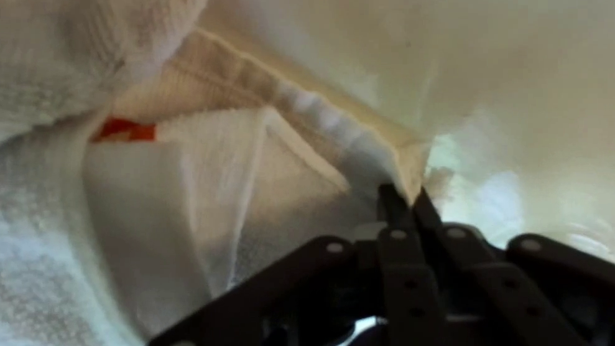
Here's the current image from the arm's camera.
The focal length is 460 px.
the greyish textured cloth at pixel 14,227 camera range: 0.100 m
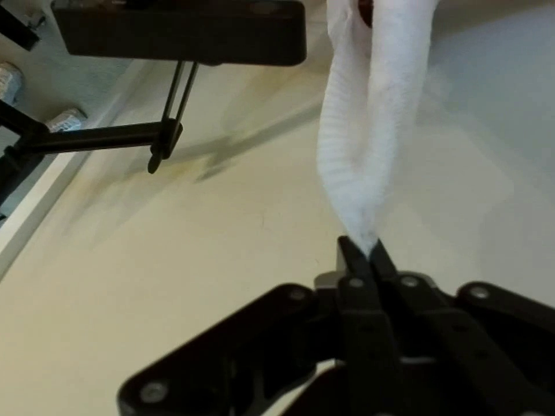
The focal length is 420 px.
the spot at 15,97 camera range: 1.977 m
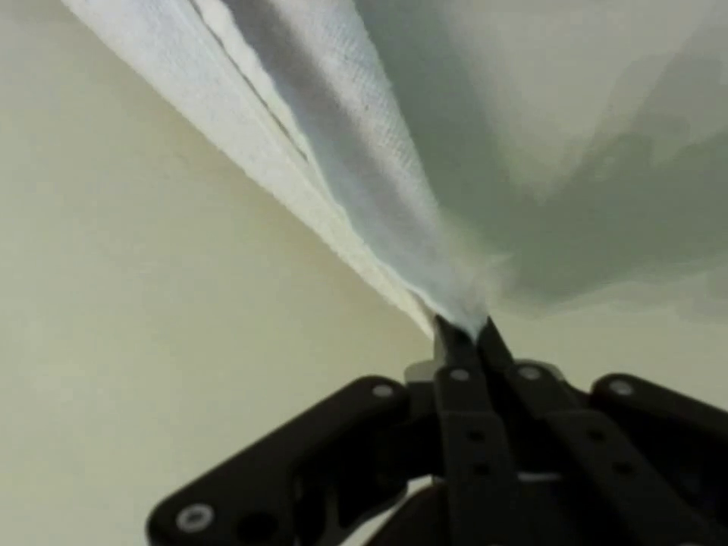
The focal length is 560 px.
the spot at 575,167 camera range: 0.218 m
